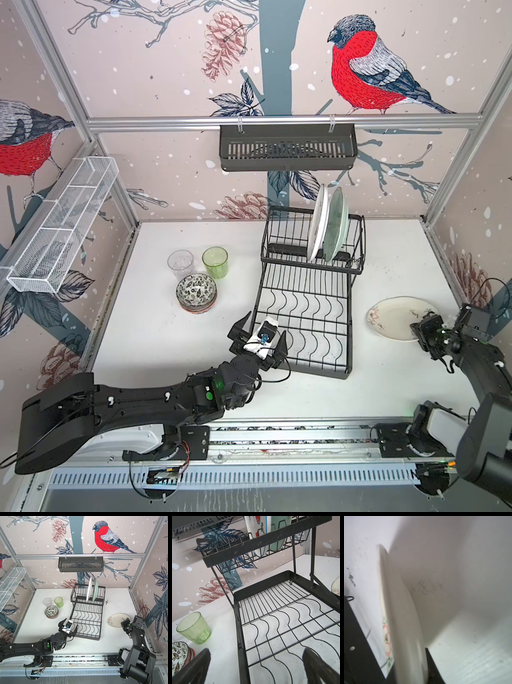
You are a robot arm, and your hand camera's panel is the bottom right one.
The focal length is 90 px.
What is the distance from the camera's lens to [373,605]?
210 millimetres

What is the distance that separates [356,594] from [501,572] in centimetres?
31.9

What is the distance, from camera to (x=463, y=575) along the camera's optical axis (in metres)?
0.102

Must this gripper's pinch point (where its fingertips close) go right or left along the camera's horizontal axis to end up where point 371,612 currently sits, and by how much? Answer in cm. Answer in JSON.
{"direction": "left", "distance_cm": 12.8}

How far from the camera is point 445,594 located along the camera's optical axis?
11.4cm

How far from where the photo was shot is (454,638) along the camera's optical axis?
12.1 centimetres

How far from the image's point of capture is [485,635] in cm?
10.5

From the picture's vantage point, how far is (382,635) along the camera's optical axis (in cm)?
21.5

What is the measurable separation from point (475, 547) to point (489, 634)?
7.9cm

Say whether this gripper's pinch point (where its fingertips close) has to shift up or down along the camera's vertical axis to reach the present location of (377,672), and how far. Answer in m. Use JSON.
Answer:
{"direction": "down", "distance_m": 0.104}

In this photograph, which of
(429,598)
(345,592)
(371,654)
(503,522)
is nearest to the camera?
(503,522)

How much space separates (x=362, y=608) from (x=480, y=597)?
28.3 cm

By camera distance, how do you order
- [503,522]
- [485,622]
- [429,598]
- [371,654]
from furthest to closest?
[371,654]
[429,598]
[485,622]
[503,522]

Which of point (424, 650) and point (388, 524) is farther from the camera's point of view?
point (388, 524)

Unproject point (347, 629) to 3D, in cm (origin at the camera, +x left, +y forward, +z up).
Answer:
(20.0, 20.7, -6.9)

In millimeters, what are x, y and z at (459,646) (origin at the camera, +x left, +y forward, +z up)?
(-36, 120, -51)

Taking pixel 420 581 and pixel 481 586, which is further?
pixel 420 581

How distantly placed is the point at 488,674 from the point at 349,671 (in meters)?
0.254

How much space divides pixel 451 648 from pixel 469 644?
2.2cm

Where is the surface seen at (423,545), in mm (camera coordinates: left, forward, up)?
(6, 115, 62)

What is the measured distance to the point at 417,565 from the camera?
0.407ft

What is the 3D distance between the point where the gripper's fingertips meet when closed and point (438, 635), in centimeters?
4.5

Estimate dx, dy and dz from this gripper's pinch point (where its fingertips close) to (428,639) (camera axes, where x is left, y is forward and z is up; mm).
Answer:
(-16, 44, -4)

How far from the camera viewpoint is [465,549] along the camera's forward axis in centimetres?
9.7

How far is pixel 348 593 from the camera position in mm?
288

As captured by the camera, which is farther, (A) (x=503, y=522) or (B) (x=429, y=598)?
(B) (x=429, y=598)

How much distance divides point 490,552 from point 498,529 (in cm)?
1.6
